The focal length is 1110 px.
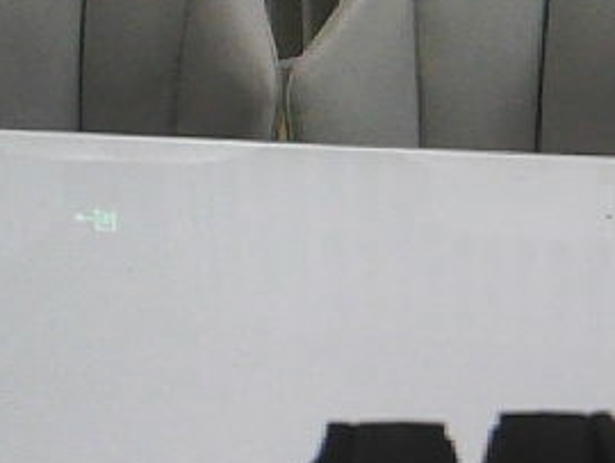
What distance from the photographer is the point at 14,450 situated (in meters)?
0.51

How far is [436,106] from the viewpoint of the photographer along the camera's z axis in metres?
1.14

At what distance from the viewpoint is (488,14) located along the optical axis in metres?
1.13

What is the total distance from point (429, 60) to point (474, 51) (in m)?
0.05

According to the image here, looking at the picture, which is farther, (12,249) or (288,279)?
(12,249)

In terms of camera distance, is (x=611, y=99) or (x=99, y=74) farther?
(x=99, y=74)

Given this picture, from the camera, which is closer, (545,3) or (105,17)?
(545,3)

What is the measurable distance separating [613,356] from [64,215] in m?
0.39

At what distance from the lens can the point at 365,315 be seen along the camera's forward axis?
61.3 cm

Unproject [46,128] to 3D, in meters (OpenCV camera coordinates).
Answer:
(-0.277, -0.111, 1.255)

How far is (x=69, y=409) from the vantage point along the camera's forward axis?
540 mm

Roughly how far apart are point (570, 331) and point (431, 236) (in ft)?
0.51

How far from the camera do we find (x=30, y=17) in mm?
1236

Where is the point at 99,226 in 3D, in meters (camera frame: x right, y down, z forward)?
(-0.134, -0.003, 0.754)

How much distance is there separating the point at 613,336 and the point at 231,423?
20.4 centimetres

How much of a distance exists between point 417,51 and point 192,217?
447mm

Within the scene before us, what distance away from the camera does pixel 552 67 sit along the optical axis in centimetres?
112.1

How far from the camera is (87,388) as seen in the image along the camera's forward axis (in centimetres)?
55.8

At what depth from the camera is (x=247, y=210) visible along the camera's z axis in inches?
30.49

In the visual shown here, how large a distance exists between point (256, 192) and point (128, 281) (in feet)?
0.51

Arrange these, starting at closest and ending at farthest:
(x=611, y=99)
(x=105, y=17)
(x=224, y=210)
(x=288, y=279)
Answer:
(x=288, y=279) → (x=224, y=210) → (x=611, y=99) → (x=105, y=17)

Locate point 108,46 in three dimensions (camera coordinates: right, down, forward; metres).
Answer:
(-0.210, -0.197, 1.227)

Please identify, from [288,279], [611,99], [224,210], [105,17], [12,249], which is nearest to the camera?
[288,279]
